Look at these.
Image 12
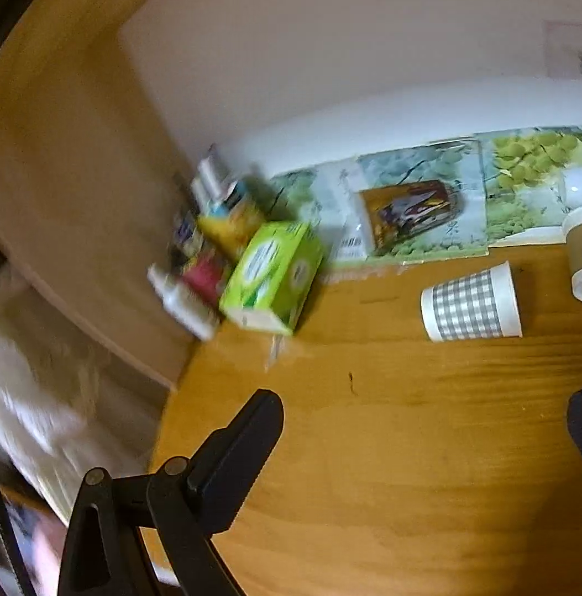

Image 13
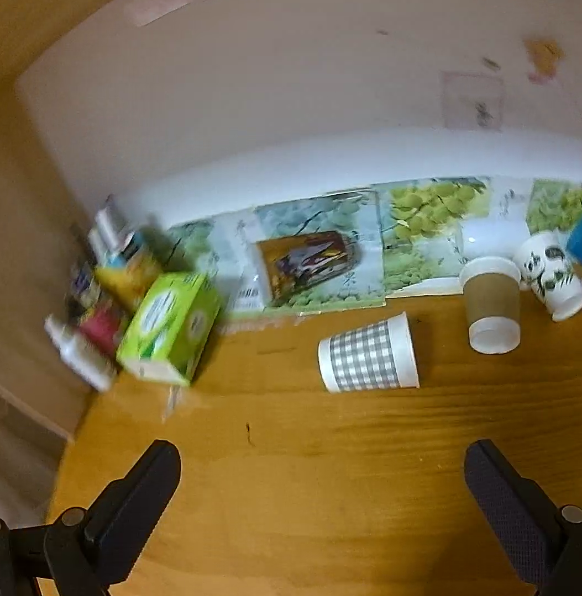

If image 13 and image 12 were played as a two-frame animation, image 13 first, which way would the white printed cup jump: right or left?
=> Right.
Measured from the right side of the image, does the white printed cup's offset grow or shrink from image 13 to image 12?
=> Shrink.
